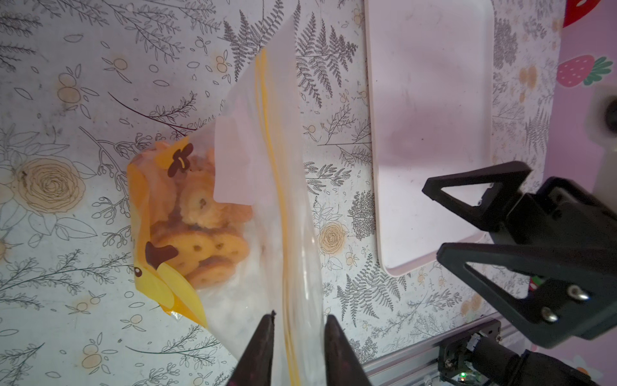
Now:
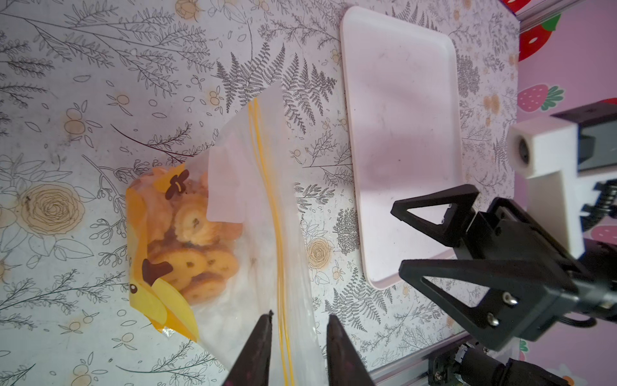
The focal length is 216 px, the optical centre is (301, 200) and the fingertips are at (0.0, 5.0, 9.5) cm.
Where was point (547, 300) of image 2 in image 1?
out of view
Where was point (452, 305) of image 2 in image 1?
[499, 296]
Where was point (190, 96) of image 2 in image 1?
[194, 61]
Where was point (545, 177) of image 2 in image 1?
out of view
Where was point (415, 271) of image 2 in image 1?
[458, 256]
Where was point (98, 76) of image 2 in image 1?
[91, 36]
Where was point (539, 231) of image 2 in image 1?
[611, 216]
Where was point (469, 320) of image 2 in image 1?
[518, 313]
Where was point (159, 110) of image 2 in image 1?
[161, 77]
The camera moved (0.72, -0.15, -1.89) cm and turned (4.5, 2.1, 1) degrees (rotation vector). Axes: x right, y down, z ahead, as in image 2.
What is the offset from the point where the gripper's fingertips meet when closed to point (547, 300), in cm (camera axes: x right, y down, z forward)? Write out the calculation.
Match in image 1: out of view, so can't triangulate
Depth by eye ≈ 12.4 cm
Right of the camera ≈ 14.3 cm
Down from the camera ≈ 5.4 cm
From the fingertips = (right, down, depth) - fingertips = (14.3, 5.4, 12.4) - (0.0, 5.0, 9.5) = (14.3, 0.4, 2.9) cm
Between the fingers? no
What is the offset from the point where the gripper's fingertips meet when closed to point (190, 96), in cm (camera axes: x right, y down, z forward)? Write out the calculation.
Match in image 1: (194, 61)
Lens distortion: small, but non-square pixels can throw off triangulation
Depth by eye ≈ 21.8 cm
Right of the camera ≈ -11.2 cm
Down from the camera ≈ -9.9 cm
From the fingertips = (right, down, depth) - fingertips = (-11.2, -9.9, 21.8) - (0.0, 5.0, 9.5) = (-11.2, -14.9, 12.3) cm
Between the fingers? no
